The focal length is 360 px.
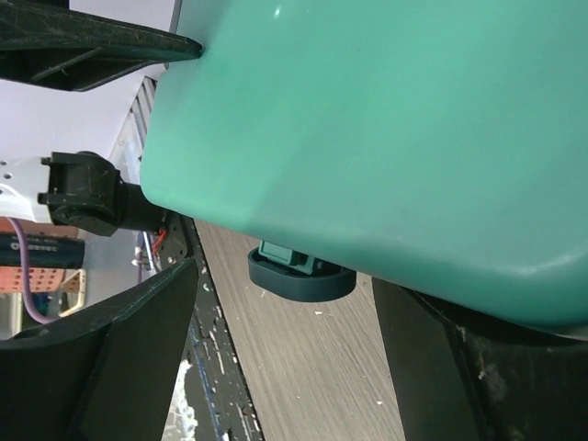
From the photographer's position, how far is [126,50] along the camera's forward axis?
150mm

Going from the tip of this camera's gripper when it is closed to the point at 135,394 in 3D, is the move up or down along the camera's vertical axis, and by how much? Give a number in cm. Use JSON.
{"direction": "down", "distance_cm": 2.5}

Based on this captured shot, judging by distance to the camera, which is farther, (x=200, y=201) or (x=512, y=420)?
(x=200, y=201)

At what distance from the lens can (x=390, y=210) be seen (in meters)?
0.079

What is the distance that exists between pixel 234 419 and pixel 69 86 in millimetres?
312

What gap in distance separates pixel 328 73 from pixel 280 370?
27.2cm

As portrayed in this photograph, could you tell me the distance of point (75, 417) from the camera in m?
0.069

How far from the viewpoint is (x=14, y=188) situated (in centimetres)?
37.4

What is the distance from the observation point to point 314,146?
0.325ft

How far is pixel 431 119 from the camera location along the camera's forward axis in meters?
0.074

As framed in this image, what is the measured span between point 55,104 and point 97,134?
8.9 cm

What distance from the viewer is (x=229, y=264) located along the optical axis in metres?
0.390

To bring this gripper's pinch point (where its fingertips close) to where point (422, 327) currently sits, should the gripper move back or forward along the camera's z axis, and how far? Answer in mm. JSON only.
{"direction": "back", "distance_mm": 54}

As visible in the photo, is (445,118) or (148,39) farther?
(148,39)

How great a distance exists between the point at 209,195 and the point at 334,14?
0.243ft

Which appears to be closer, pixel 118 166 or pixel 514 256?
pixel 514 256

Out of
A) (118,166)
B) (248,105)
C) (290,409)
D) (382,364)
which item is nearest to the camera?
(248,105)

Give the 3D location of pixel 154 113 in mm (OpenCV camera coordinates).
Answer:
(-71, -58, 189)

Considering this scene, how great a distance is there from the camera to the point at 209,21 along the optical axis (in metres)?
0.155

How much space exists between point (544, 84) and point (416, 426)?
9.0 centimetres

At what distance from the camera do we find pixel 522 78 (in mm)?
63

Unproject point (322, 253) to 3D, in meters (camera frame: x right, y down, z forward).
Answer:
(0.009, 0.008, 0.098)

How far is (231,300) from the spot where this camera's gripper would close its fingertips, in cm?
24.3

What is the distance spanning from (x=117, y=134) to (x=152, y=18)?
0.243m

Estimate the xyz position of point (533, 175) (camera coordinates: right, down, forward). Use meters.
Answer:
(0.041, -0.008, 0.060)

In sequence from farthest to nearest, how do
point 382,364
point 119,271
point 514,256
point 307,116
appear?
point 119,271 > point 382,364 > point 307,116 > point 514,256

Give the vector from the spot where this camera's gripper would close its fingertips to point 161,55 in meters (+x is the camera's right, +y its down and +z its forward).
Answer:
(-0.053, -0.091, 0.006)
